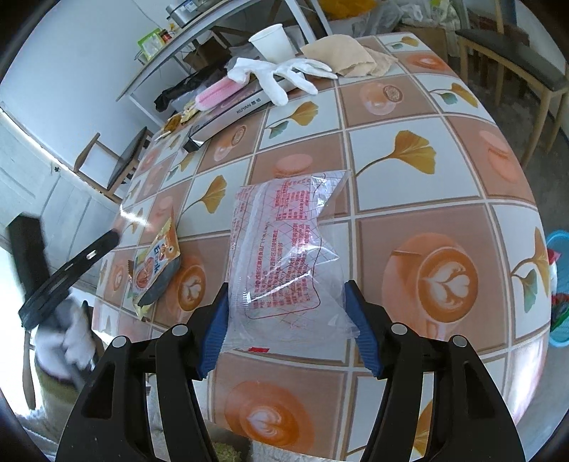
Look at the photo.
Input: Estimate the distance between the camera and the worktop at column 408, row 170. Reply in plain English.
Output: Measured from the camera, the worktop at column 408, row 170 is 13.3 cm away.
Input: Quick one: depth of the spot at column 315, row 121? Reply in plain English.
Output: The distance from the camera to the spot at column 315, row 121 is 19.7 cm.
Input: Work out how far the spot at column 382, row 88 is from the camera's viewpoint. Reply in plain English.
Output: Looking through the camera, the spot at column 382, row 88 is about 18.2 cm away.
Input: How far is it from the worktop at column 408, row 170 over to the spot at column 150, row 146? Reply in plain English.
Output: The 3D distance between the worktop at column 408, row 170 and the spot at column 150, row 146 comes to 57.6 cm.
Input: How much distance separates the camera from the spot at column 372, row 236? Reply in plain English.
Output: Measured from the camera, the spot at column 372, row 236 is 12.7 cm away.
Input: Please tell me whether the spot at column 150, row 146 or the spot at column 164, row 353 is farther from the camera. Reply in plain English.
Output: Between the spot at column 150, row 146 and the spot at column 164, row 353, the one lying at greater depth is the spot at column 150, row 146.
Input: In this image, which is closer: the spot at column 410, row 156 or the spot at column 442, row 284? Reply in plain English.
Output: Looking at the spot at column 410, row 156 and the spot at column 442, row 284, what sits nearer the lens is the spot at column 442, row 284.
